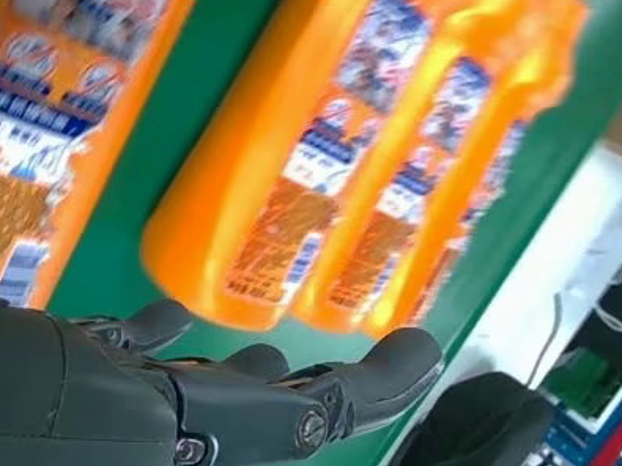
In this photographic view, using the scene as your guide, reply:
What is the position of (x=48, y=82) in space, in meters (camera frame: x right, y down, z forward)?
(-0.081, -0.046, 0.202)

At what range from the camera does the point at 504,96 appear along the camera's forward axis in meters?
0.420

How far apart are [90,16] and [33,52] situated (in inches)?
0.83

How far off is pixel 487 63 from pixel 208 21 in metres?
0.163

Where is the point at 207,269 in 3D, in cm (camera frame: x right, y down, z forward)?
(-4.9, 1.7, 31.9)

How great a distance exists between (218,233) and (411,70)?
12.7cm

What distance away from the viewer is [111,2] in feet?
0.671

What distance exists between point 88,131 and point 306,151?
0.402 feet

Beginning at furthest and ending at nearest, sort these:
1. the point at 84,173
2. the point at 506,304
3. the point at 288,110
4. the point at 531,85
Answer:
the point at 506,304 → the point at 531,85 → the point at 288,110 → the point at 84,173

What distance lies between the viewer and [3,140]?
0.657 ft

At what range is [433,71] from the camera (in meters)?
0.357

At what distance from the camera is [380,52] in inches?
12.44

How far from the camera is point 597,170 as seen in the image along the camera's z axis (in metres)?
0.789

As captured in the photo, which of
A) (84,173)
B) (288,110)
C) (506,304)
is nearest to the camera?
(84,173)

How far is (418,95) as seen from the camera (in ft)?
1.173

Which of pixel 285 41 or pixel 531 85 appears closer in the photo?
pixel 285 41

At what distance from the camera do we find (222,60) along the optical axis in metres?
0.330

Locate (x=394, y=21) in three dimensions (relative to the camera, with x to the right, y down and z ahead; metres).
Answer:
(0.038, -0.099, 0.312)

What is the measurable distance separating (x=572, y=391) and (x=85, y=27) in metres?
2.406

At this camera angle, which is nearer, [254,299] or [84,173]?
[84,173]

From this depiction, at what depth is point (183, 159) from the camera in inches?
13.48

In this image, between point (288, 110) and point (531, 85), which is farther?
point (531, 85)

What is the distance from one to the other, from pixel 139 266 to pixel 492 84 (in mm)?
226
